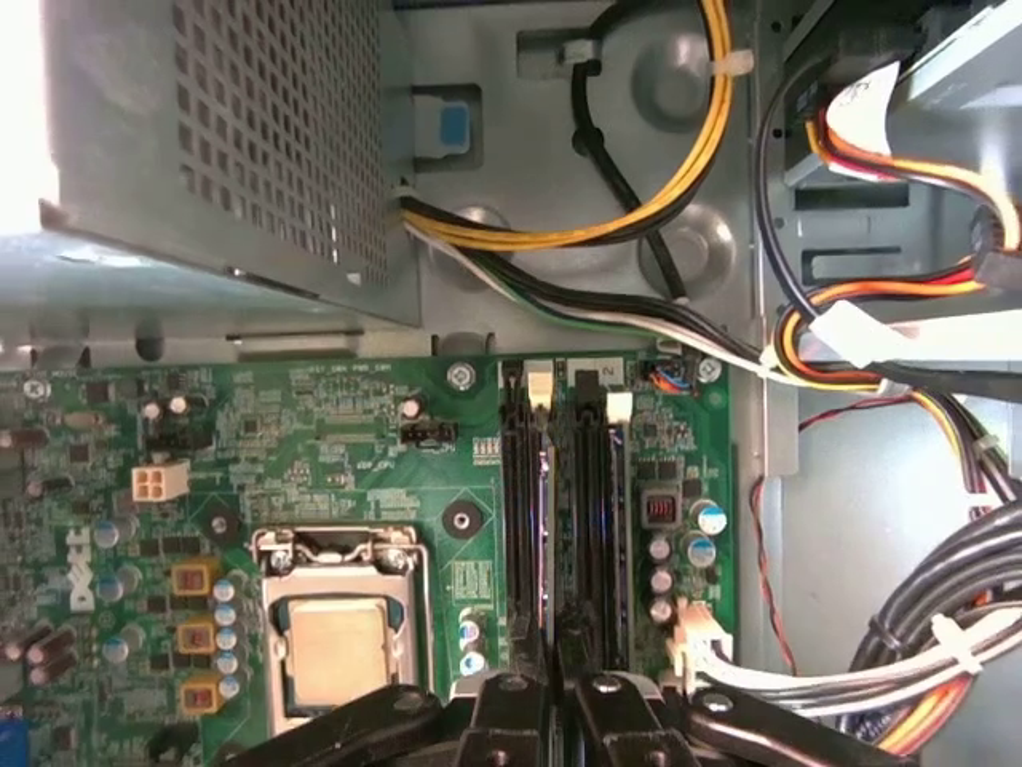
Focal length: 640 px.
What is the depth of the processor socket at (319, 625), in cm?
19.1
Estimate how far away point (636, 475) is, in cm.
18.6
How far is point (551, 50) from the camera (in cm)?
19.3
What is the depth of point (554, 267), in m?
0.193
